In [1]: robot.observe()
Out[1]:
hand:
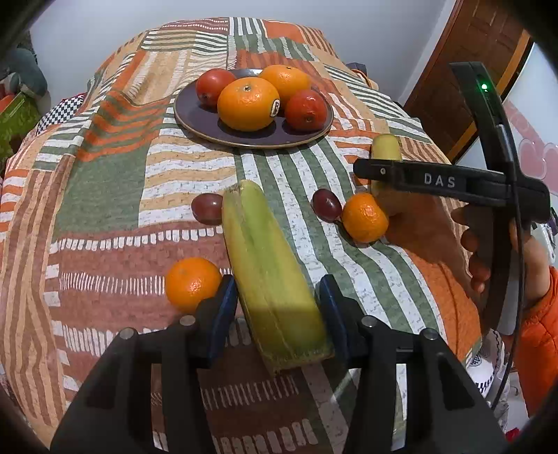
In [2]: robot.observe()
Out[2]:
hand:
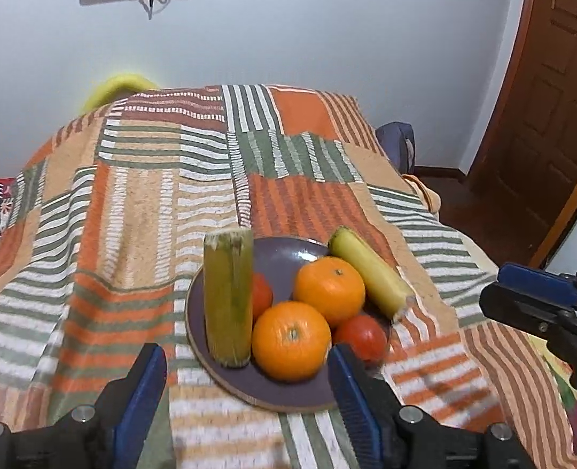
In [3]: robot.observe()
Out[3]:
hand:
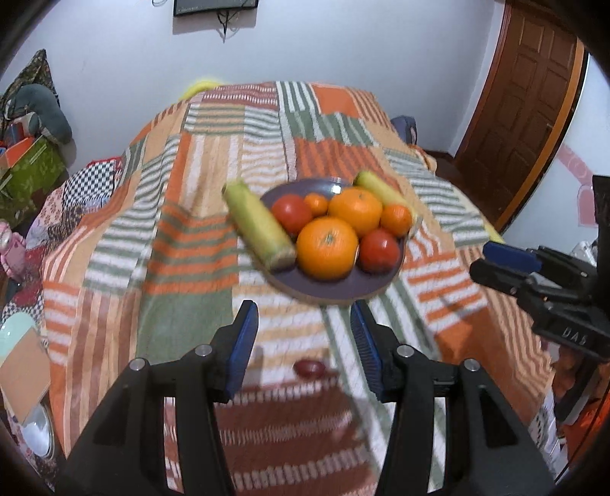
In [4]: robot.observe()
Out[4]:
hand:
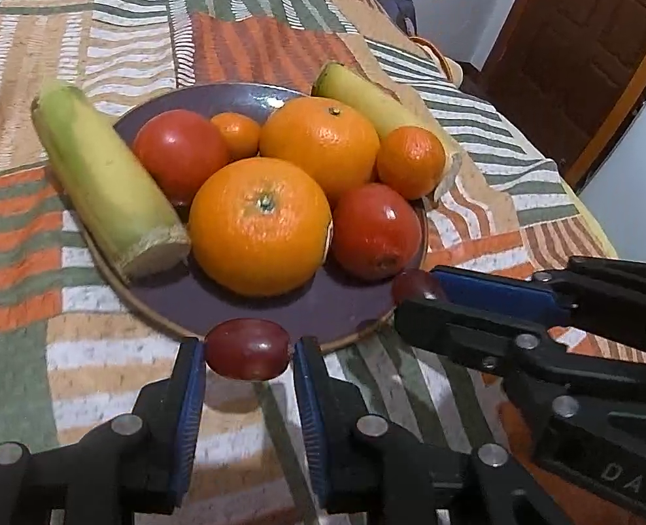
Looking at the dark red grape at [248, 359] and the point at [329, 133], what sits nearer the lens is the dark red grape at [248, 359].
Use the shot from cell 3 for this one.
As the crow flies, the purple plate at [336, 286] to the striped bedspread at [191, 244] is 17.8 cm.
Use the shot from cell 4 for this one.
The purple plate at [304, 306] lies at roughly 19.0 cm from the camera.
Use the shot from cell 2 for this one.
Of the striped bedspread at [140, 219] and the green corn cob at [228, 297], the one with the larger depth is the striped bedspread.
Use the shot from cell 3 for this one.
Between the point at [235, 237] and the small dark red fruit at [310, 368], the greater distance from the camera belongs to the point at [235, 237].
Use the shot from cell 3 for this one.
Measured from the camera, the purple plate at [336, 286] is 24.3 cm away.
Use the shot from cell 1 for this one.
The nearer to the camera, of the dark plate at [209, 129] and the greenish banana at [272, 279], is the greenish banana.
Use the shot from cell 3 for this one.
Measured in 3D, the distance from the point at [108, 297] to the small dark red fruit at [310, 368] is 22.7 cm.
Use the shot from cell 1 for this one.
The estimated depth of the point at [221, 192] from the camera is 16.2 cm.
